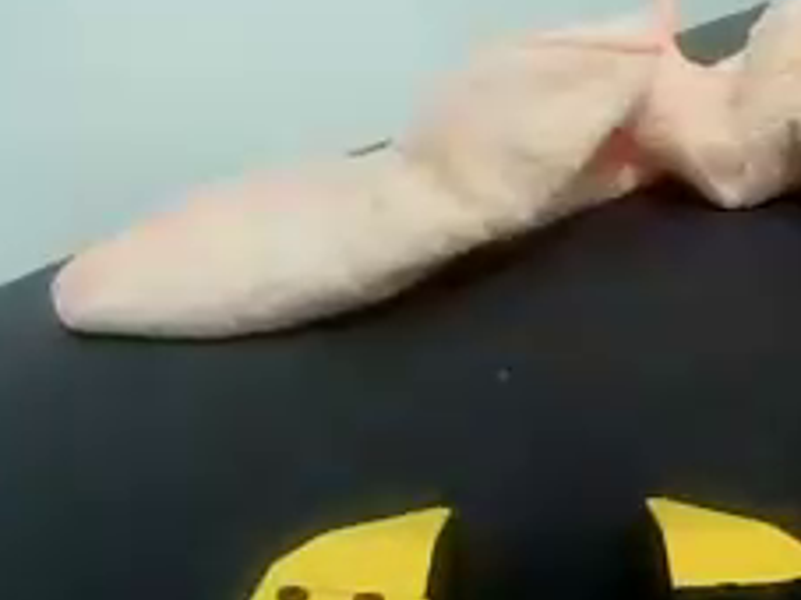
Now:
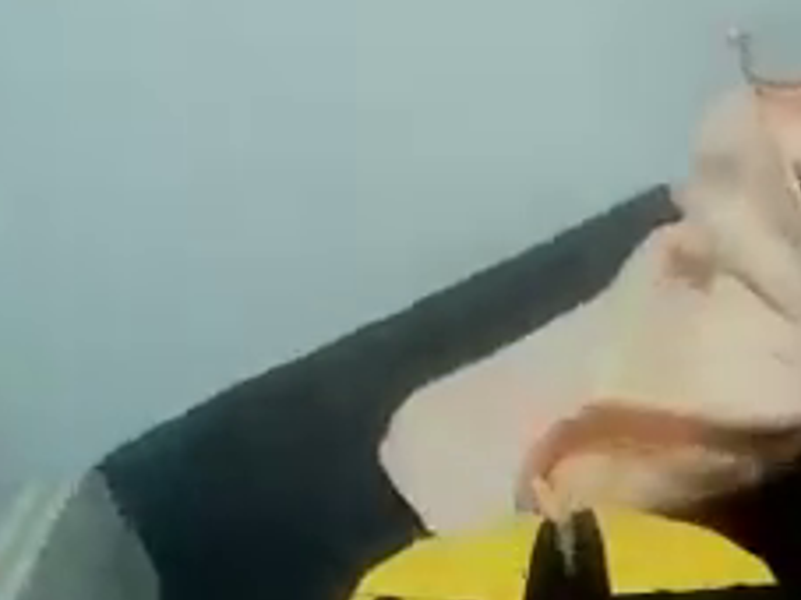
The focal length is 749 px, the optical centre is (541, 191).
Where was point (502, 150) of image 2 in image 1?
[216, 42]
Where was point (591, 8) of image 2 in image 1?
out of view
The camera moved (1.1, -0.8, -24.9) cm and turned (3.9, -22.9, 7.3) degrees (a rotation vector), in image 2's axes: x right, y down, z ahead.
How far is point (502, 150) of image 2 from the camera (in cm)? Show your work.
In image 1: (216, 42)
Lens distortion: too large to triangulate
Depth by eye ≈ 77.9 cm
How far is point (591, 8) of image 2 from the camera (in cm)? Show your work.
In image 1: out of view, so can't triangulate
Depth by eye ≈ 82.0 cm
